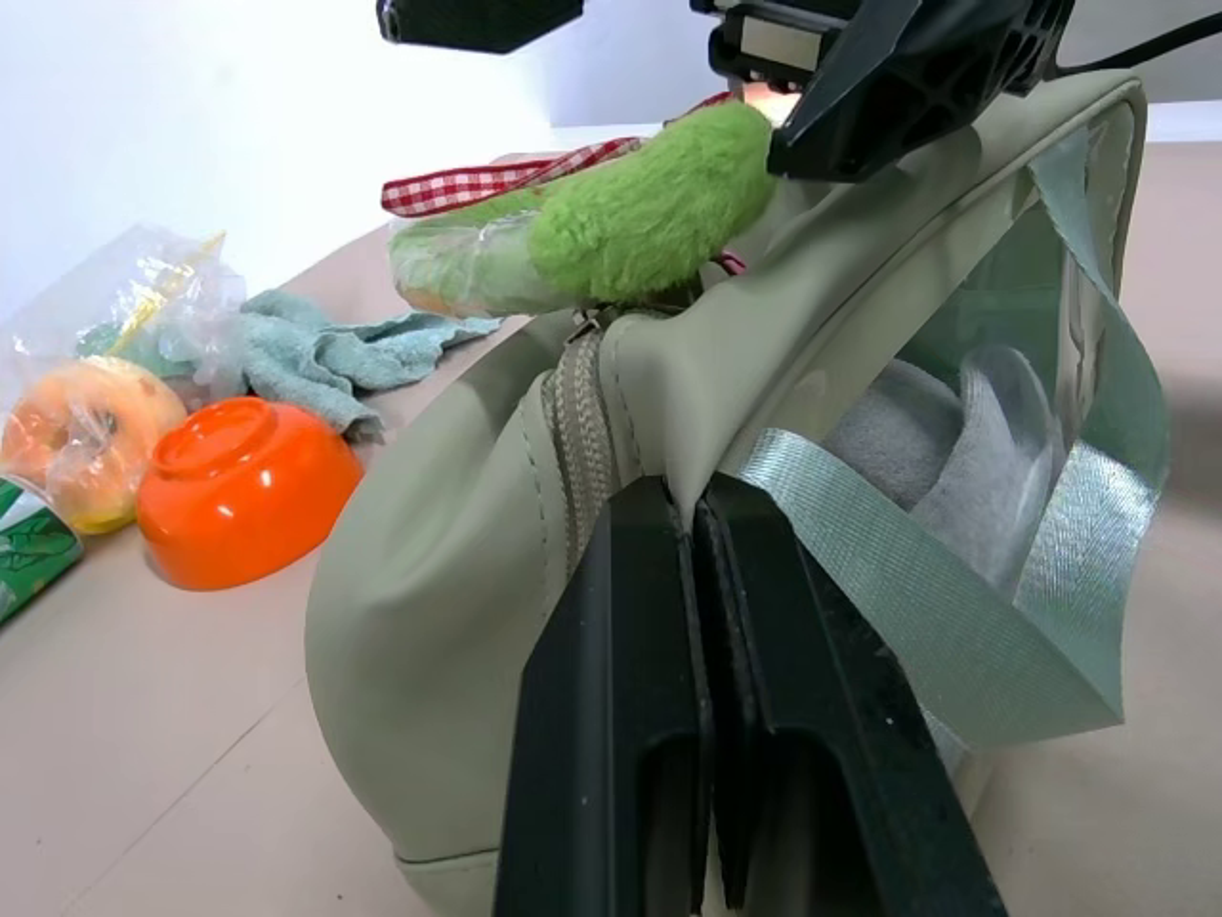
### Between the orange bowl and the green plush keychain, which is nearer the lens?
The green plush keychain is in front.

### Quick check: how far is the orange bowl located at (249, 486) from the green plush keychain located at (621, 230)?
Approximately 27.7 centimeters.

### Would the green plush keychain go between two walls 1 centimeter apart? (Y/N)
N

### Let's figure out how wide the orange bowl is.
Somewhere near 9.5 centimeters.

